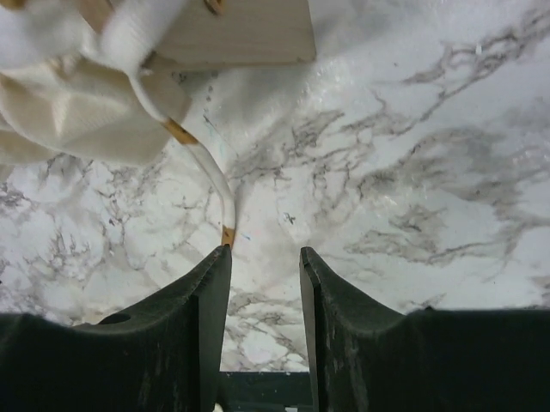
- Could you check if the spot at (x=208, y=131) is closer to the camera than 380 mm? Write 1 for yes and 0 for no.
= 1
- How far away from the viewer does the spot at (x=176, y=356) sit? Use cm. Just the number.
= 7.3
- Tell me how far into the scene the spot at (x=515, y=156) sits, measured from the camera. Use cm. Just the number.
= 18.2
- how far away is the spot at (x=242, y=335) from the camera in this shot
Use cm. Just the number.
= 34.6
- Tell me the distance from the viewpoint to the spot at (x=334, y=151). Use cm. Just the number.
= 22.9
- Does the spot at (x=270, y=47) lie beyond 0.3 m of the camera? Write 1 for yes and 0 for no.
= 0
